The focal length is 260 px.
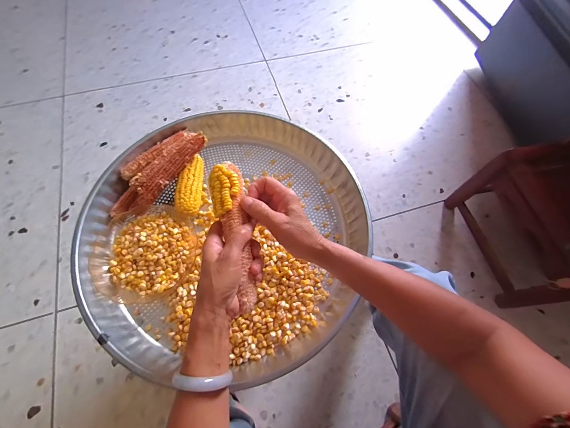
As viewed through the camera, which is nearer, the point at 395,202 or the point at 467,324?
the point at 467,324

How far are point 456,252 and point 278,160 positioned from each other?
0.698 metres

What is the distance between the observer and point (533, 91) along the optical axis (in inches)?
42.90

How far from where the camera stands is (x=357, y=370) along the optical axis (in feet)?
2.352

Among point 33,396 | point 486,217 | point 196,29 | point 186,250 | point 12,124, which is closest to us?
point 186,250

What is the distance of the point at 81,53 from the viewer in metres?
1.218

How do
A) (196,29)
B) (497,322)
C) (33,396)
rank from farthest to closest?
(196,29) → (33,396) → (497,322)

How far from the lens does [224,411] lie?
0.269m

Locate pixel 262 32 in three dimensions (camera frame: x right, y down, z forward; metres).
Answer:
(-0.119, -0.939, 1.341)

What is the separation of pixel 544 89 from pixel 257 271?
1413 millimetres

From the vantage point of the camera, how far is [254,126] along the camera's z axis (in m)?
0.574

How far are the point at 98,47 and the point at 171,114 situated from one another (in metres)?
0.594

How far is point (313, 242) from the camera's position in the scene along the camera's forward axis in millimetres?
334

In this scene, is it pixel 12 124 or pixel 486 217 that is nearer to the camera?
pixel 486 217

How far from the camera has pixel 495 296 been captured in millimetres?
803

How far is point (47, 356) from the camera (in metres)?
0.714

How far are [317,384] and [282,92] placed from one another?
110.8 cm

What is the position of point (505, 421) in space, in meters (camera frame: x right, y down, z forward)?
(0.217, 0.204, 0.254)

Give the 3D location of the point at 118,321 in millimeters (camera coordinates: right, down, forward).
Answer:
(-265, 170, 411)

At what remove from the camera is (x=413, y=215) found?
36.56 inches

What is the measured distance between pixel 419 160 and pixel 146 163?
0.964 metres

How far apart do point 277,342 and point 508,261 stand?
947 millimetres

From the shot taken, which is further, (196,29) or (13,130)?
(196,29)
